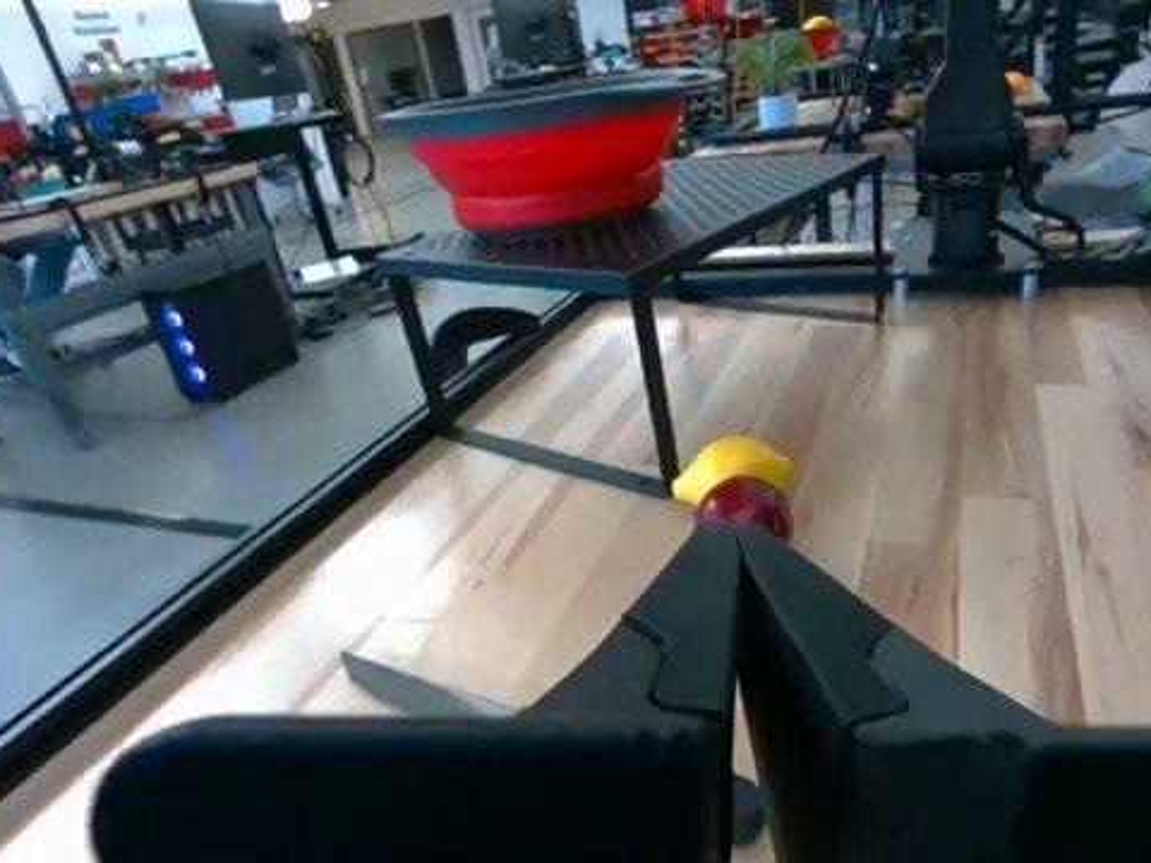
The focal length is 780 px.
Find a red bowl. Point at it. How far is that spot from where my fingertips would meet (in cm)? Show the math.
Where the fingertips would meet: pixel (736, 573), depth ≈ 11.0 cm
Red bowl: pixel (540, 154), depth ≈ 44.0 cm
Ahead = object depth − fingertip depth = 44.0 − 11.0 = 33.0 cm
Right of the fingertips ≈ -8.0 cm
Down from the fingertips ≈ -18.0 cm
Total distance = √(ahead² + right² + down²) = √(33.0² + (-8.0)² + (-18.0)²) = 38.4 cm
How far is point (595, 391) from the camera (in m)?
0.62
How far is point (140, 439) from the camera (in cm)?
298.3
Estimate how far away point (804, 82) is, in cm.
224.3
